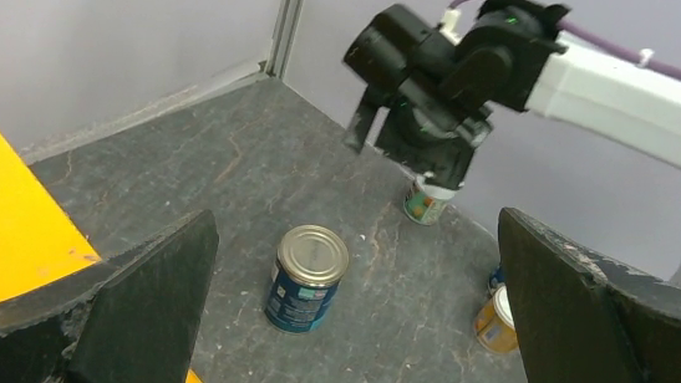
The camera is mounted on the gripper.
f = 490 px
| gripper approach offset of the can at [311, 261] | 7 in. |
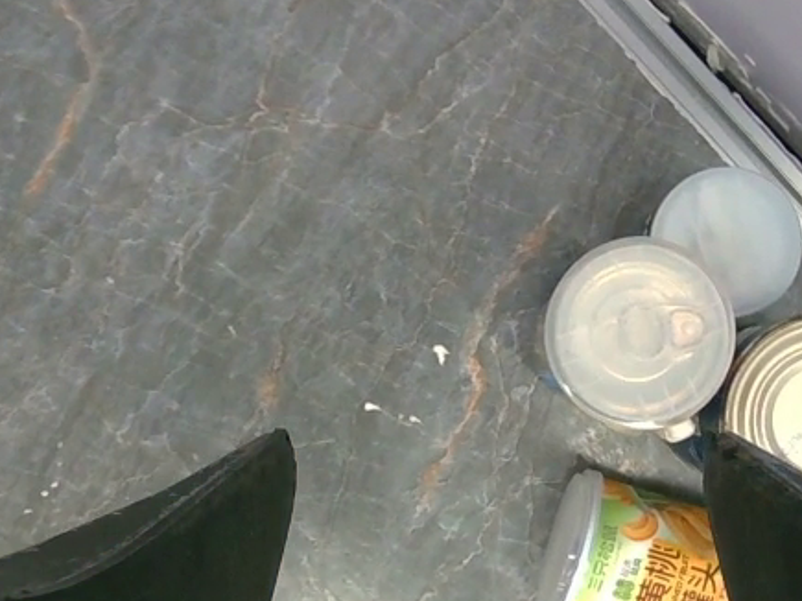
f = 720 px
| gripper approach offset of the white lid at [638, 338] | 3 in. |
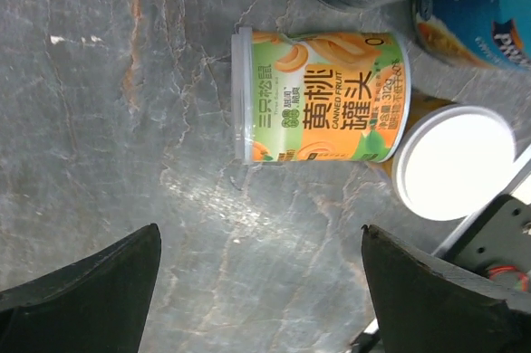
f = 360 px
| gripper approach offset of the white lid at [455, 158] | 2 in. |
